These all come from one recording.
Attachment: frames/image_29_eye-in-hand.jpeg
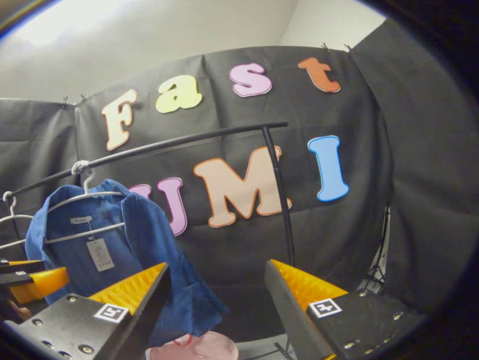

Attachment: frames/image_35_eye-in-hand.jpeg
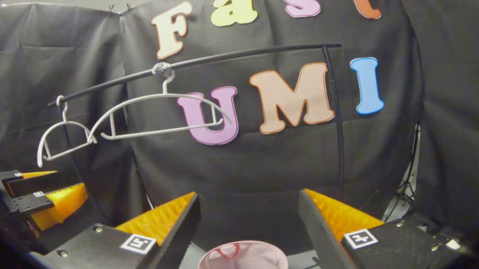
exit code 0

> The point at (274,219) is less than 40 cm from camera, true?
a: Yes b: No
b
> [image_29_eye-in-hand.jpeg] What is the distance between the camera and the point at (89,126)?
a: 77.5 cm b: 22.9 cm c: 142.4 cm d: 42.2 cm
a
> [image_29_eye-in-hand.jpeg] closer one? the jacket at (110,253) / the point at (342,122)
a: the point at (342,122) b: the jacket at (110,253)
b
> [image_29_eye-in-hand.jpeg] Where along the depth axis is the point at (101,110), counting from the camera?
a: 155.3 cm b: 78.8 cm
b
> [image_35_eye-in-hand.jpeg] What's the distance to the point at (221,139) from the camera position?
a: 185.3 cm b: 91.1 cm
b
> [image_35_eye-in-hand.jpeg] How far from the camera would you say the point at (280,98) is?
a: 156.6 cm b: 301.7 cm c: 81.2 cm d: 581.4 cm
c
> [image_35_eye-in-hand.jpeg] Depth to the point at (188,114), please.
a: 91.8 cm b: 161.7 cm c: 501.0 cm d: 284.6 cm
a
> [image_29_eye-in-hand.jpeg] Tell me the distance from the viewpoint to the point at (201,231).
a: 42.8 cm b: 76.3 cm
b
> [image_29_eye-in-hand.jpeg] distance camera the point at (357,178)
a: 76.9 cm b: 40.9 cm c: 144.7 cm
a
